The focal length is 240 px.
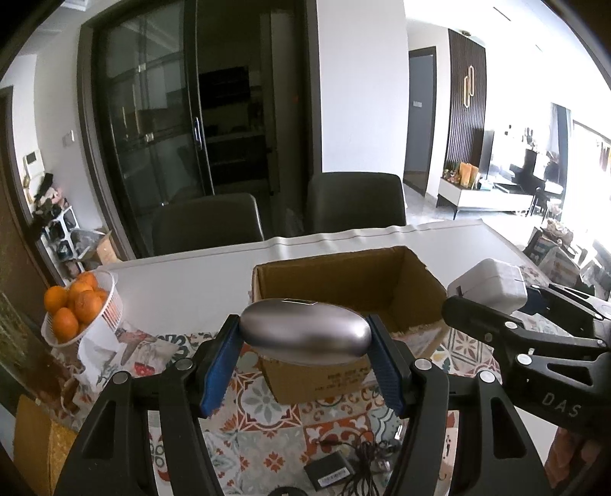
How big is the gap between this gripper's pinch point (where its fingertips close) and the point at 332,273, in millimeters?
211

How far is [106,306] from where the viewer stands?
1.176 feet

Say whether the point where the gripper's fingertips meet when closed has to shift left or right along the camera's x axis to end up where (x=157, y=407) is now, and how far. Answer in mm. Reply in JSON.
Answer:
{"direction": "left", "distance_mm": 51}

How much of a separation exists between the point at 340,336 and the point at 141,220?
1.86 metres

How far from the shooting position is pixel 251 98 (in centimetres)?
241.3

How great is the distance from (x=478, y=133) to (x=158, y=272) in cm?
340.8

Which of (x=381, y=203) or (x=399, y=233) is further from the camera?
(x=381, y=203)

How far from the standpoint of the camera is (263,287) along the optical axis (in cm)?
33.1

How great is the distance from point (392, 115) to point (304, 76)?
0.61m

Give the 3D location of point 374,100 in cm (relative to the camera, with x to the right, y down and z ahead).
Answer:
(43.7, -97.6, 115.8)

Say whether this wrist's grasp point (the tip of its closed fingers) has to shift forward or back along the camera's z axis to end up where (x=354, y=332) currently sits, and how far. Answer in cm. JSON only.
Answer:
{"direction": "back", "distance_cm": 3.5}

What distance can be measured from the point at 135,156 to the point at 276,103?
1.01m

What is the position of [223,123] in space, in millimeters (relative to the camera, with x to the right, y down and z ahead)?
(-1031, -1766, 2545)

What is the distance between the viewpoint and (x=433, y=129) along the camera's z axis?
2.26 meters

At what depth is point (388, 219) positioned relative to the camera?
84.7 centimetres

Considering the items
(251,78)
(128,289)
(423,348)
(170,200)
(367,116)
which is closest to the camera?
(423,348)

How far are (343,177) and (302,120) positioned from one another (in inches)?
32.79

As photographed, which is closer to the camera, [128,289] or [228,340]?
[228,340]

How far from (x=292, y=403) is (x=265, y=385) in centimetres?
6.0

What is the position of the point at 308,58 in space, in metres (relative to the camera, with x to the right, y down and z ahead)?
(0.031, -1.144, 0.976)

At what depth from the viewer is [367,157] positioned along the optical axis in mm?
1386

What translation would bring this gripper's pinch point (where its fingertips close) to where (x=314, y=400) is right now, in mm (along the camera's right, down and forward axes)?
(16, 166, 161)

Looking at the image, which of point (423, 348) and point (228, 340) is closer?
point (228, 340)

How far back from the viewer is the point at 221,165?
288.1 centimetres

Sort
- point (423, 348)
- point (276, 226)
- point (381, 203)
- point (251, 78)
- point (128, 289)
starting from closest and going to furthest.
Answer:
point (423, 348) < point (128, 289) < point (381, 203) < point (276, 226) < point (251, 78)

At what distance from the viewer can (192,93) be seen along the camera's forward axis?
1028 millimetres

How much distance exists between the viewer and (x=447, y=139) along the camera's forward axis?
6.845 feet
